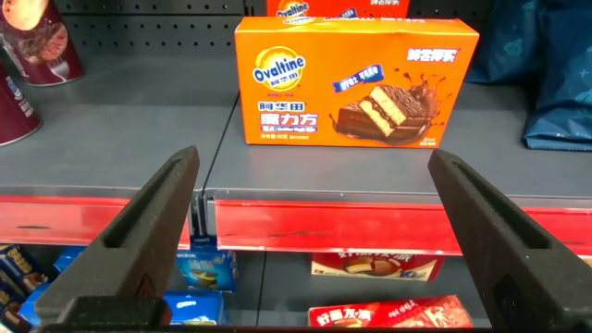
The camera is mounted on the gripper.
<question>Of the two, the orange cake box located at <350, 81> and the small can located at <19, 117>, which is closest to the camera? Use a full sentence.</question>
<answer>Looking at the orange cake box located at <350, 81> and the small can located at <19, 117>, what sits nearer the lens is the orange cake box.</answer>
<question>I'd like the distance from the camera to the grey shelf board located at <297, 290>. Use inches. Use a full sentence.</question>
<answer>The distance from the camera to the grey shelf board located at <297, 290> is 24.8 inches.</answer>
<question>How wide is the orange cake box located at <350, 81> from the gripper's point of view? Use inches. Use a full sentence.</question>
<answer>The orange cake box located at <350, 81> is roughly 4.1 inches across.</answer>
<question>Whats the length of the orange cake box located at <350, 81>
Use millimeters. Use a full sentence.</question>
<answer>End to end, the orange cake box located at <350, 81> spans about 175 millimeters.</answer>
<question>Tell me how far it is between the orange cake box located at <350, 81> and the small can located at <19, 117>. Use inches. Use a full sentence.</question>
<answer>Measured point to point, the orange cake box located at <350, 81> and the small can located at <19, 117> are 11.9 inches apart.</answer>
